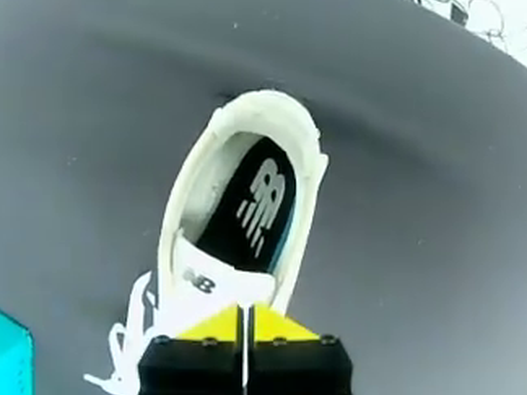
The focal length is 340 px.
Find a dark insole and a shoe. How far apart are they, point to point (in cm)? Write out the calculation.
Dark insole: at (243, 234), depth: about 22.1 cm
Shoe: at (243, 199), depth: about 22.1 cm
Gap in the image plane: about 2.3 cm
Depth gap = 22.1 - 22.1 = 0.0 cm
Straight-line distance = sqrt(gap in the image plane^2 + depth gap^2) = sqrt(2.3^2 + 0.0^2) = 2.3 cm
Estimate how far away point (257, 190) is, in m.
0.218
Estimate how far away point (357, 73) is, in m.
0.253
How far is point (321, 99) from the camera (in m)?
0.255
